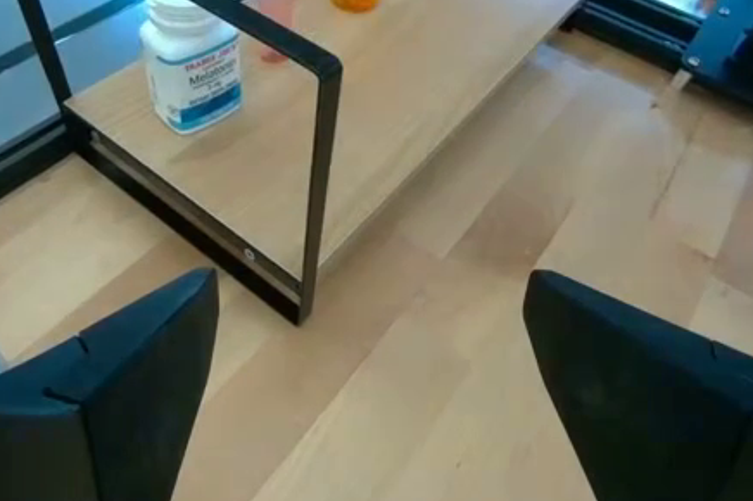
Someone sharing the camera's viewpoint is told to glance toward the white bottle at (190, 44). With 12 o'clock straight ahead, should they glance nearer 3 o'clock or 9 o'clock? Answer in JSON. Answer: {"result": "9 o'clock"}
Would you agree or disagree with calling it a mistake to say the white bottle at (190, 44) is left of the gripper from the camera's view? Answer in JSON. Answer: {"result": "disagree"}
